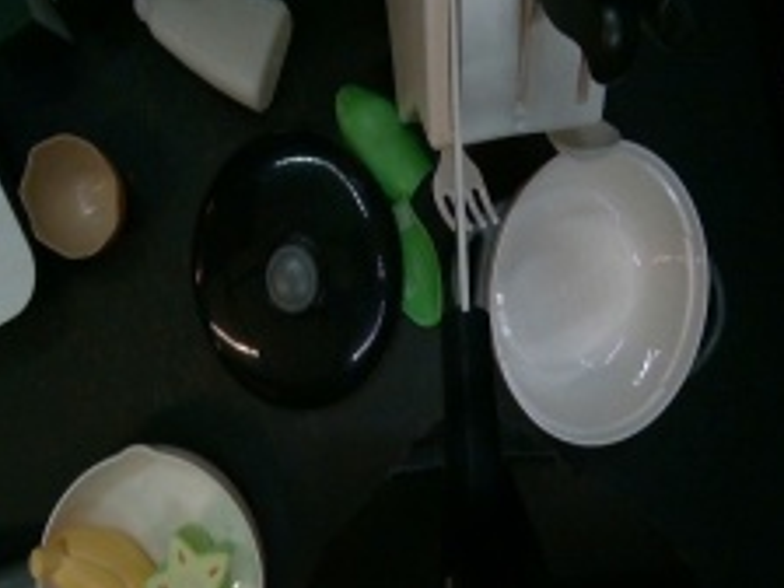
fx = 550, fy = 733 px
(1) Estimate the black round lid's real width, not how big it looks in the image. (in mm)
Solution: Roughly 109 mm
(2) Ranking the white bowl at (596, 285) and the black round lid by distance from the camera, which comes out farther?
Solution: The white bowl
